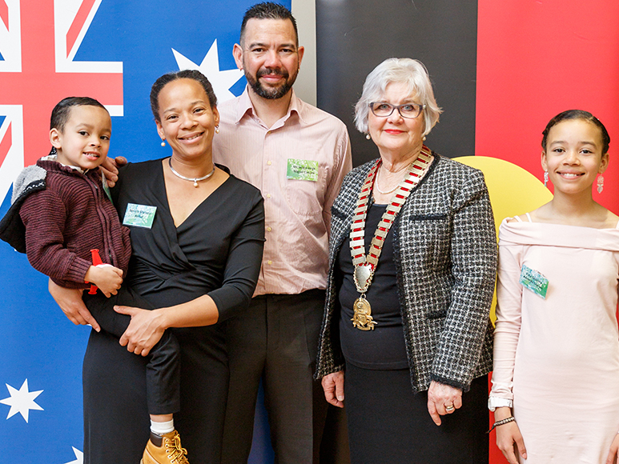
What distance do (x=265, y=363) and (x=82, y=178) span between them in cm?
105

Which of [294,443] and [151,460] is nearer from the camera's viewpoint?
[151,460]

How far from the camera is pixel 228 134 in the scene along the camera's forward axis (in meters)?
2.32

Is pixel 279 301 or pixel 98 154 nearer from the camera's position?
pixel 98 154

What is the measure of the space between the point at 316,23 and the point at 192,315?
1.59 meters

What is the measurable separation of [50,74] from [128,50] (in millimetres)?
382

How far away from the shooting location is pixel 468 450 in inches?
68.7

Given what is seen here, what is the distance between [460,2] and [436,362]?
170 centimetres

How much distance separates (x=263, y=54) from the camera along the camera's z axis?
7.38ft

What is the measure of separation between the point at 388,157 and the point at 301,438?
1.26 m

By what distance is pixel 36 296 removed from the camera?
2.60 metres

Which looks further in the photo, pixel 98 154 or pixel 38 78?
pixel 38 78

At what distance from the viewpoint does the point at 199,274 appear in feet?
6.04

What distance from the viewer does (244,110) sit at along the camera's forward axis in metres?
2.30

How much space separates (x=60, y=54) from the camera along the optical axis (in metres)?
2.54

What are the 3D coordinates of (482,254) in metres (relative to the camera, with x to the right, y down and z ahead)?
(0.56, 0.07, 1.69)

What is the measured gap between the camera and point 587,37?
7.55ft

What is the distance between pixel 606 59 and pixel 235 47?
5.38 feet

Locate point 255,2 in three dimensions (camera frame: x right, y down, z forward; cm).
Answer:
(-26, -110, 255)

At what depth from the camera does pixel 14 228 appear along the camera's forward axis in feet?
5.82

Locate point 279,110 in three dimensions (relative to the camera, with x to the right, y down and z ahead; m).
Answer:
(-0.13, -0.53, 2.32)
